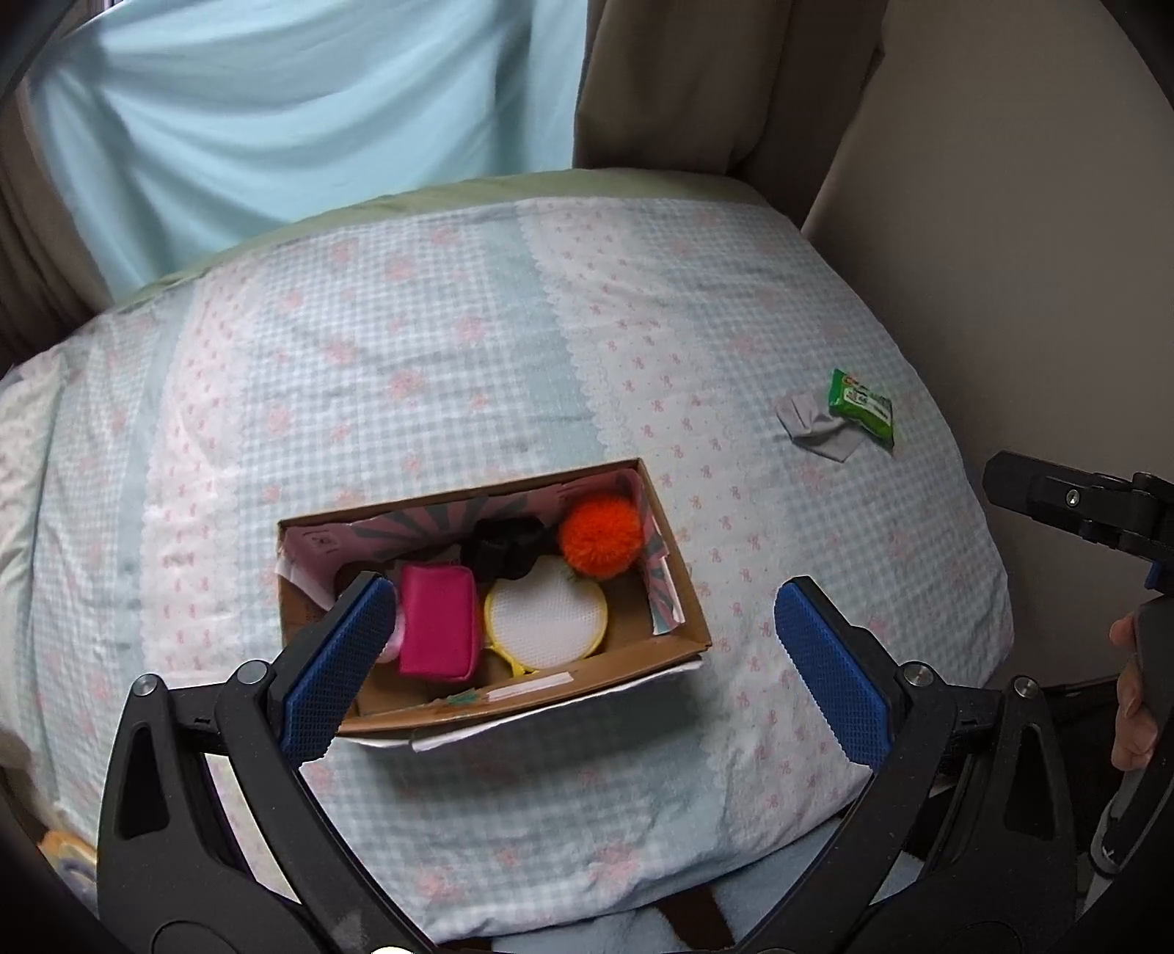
### To shift a digital zoom from framing the orange pom-pom to framing the green packet at [850, 398], which horizontal direction must the view pan in the image, left or right?
right

### If paint floods the photo upward from the bottom, does the magenta pouch stay clear of it longer than the green packet at [850, 398]?
no

### Shove the magenta pouch away from the green packet at [850, 398]: does it go left or right in this picture?
left

